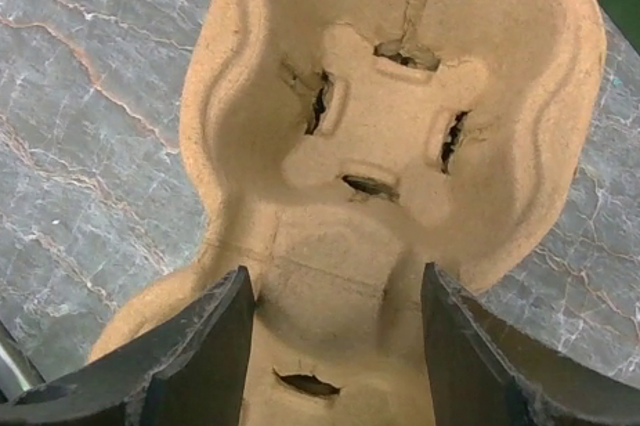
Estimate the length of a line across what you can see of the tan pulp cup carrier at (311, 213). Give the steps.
Real span ≈ 8.6 cm
Edge pixels: (188, 173), (502, 275)
Span in pixels = √((502 - 188)² + (275 - 173)²) = 330 px
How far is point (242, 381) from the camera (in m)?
0.133
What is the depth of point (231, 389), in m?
0.120
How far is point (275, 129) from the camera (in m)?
0.184
